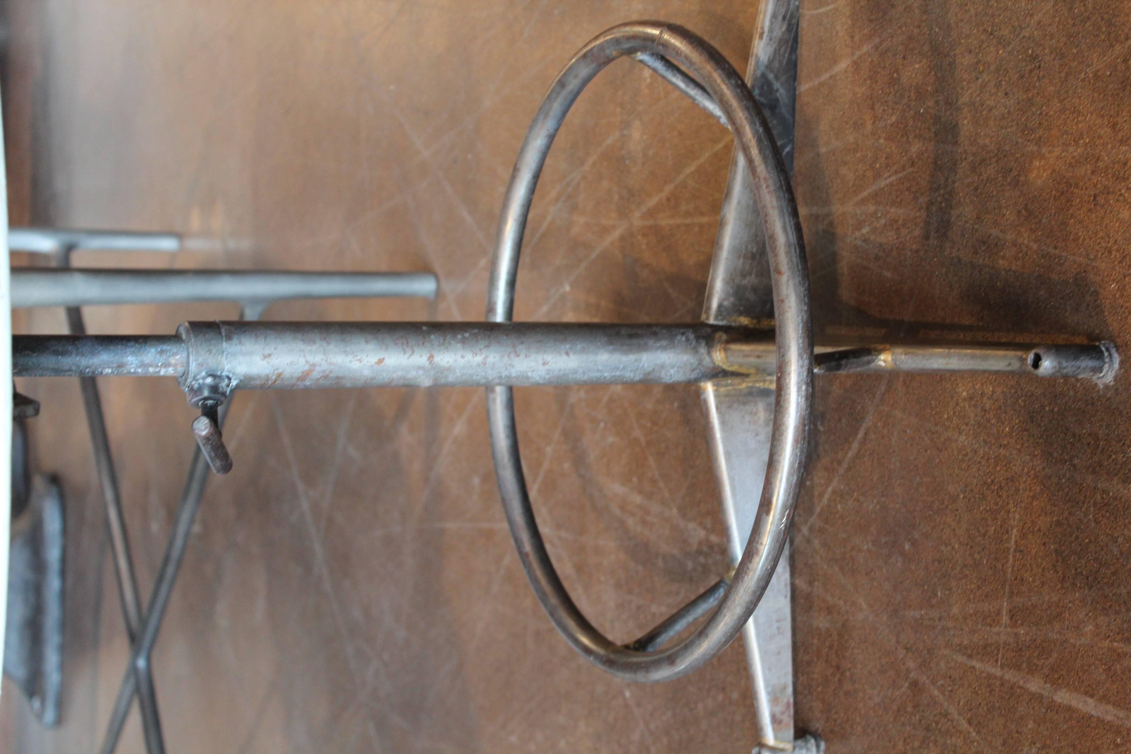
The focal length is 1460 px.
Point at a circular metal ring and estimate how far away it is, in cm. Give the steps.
Position in the image: (785, 333)
Endpoints: (667, 26), (667, 677)
Size in pixels = 677 - 26 = 651 px
Physical size ~ 37.2 cm
Depth = focal length * physical size / size in pixels = 1460 * 37.2 / 651 = 83.4 cm
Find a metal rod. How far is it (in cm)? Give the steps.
Position in the image: (511, 354)
Endpoints: (12, 354), (1113, 354)
Size in pixels = 1113 - 12 = 1101 px
Physical size ~ 67.8 cm
Depth = focal length * physical size / size in pixels = 1460 * 67.8 / 1101 = 89.9 cm
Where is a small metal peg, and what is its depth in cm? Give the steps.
Position in the image: (212, 440)
Endpoints: (201, 405), (222, 473)
Size in pixels = sqrt((222 - 201)**2 + (473 - 405)**2) = 71 px
Physical size ~ 3.9 cm
Depth = focal length * physical size / size in pixels = 1460 * 3.9 / 71 = 80.2 cm
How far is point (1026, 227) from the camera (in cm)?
94.3
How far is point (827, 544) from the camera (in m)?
1.090
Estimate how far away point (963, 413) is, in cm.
98.5
